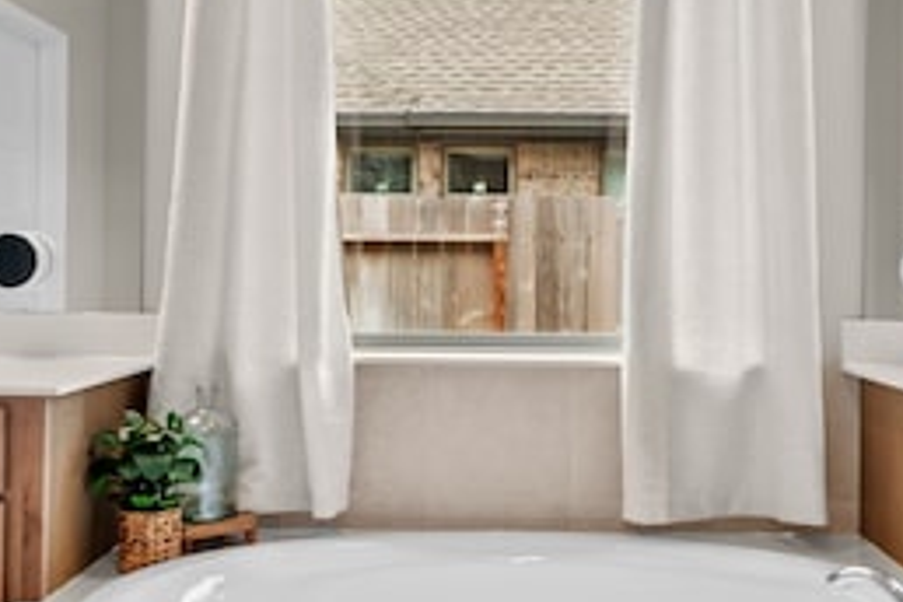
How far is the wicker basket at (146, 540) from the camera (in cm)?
257.4
